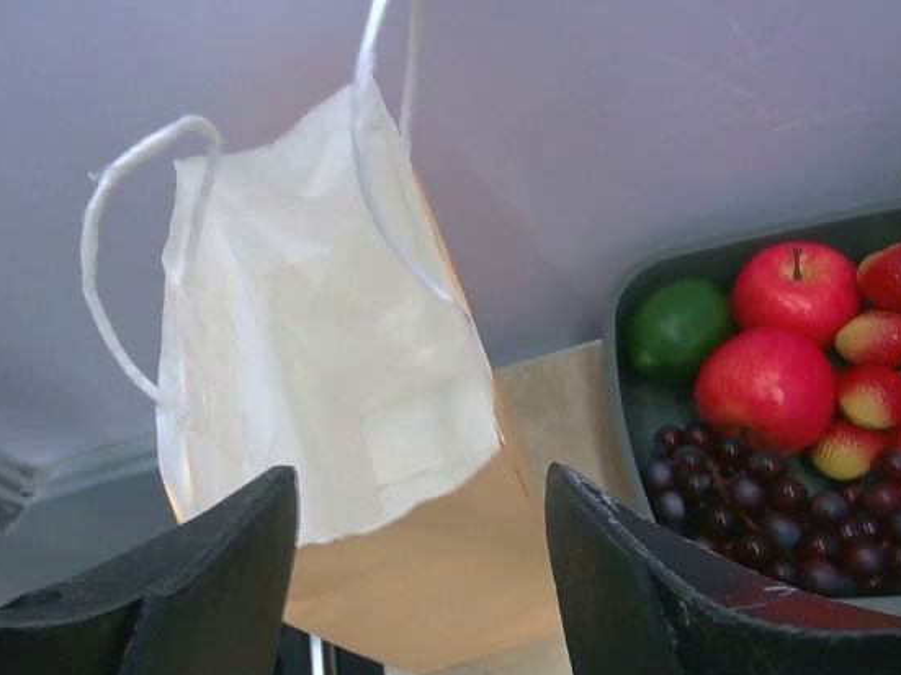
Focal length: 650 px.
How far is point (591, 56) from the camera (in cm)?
34.9
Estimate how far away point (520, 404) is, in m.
0.499
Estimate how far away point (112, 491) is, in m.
0.571
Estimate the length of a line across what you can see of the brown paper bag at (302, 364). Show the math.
Physical size ≈ 28.5 cm
Edge pixels: (234, 154), (400, 667)
Size in pixels = √((400 - 234)² + (667 - 154)²) = 539 px
